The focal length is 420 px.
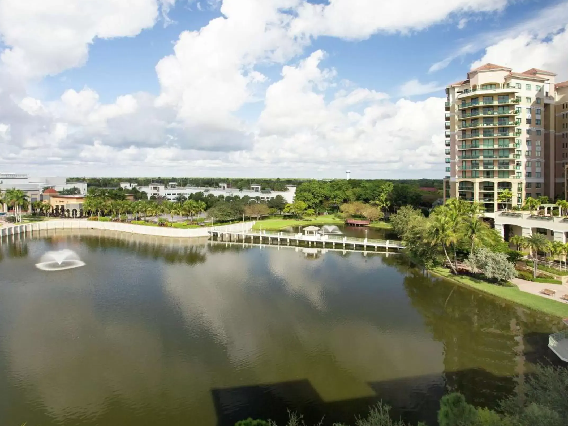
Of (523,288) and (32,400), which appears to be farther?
(523,288)

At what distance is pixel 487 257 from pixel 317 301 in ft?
53.3

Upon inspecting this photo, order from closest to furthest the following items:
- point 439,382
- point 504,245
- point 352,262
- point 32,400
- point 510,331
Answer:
point 32,400 < point 439,382 < point 510,331 < point 504,245 < point 352,262

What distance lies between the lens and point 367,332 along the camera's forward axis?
28.1 metres

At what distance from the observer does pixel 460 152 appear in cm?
6580

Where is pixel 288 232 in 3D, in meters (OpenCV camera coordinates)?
(0.66, 3.79, 78.54)

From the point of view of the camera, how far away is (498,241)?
44714 mm

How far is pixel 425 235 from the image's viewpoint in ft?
149

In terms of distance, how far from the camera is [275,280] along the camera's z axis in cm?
4287

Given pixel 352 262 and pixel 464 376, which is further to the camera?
pixel 352 262

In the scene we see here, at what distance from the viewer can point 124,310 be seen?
104 ft

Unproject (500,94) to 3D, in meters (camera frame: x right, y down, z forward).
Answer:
(30.64, -16.84, 62.74)

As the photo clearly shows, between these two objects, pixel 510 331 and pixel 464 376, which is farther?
pixel 510 331

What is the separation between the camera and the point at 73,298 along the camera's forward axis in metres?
34.5

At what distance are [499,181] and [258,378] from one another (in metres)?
54.0

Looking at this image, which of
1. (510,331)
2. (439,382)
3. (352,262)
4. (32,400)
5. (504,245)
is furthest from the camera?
(352,262)

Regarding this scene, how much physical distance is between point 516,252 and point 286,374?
109ft

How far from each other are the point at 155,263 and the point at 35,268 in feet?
44.7

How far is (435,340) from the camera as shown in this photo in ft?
90.6

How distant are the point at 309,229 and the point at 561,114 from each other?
137ft

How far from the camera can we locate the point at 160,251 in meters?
59.9

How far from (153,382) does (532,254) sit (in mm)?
42813

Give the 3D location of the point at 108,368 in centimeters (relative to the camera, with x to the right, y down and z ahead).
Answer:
(-954, 841, 2166)
